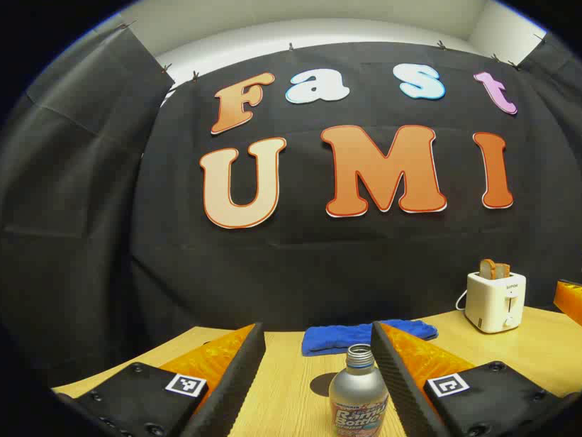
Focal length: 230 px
How far do you reckon the surface at (167, 111) is from the surface at (359, 126)?
A) 32 cm
B) 54 cm
C) 19 cm
D) 90 cm
Answer: D) 90 cm
how about the surface at (301, 314), is it farther than 100 cm from the camera
A) Yes
B) No
Answer: B) No
Could you estimate how far the surface at (167, 111) is from the camera?
A) 167 cm
B) 88 cm
C) 318 cm
D) 603 cm
Answer: B) 88 cm
How far back from the lens is the surface at (323, 108)?
A) 69 cm
B) 43 cm
C) 26 cm
Answer: A) 69 cm
I want to know how far the surface at (323, 108) is from the surface at (488, 205).
A) 66 cm
B) 134 cm
Answer: A) 66 cm
